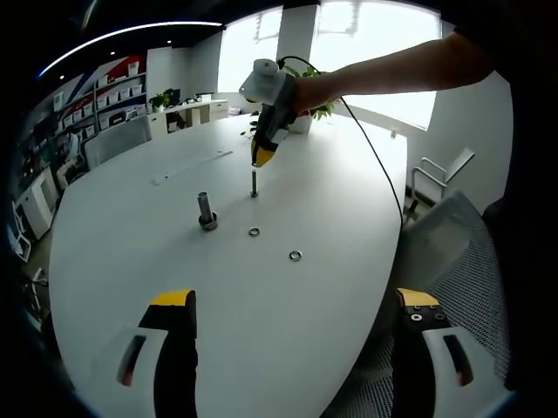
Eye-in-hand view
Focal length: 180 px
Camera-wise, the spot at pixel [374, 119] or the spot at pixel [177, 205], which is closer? The spot at pixel [177, 205].
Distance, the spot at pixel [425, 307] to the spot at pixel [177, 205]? About 42.1 cm.
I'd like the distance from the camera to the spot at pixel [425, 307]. About 7.1 cm.
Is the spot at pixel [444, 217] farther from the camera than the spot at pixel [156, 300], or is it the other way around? The spot at pixel [444, 217].
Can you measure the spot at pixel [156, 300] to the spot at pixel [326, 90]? About 32.9 cm.
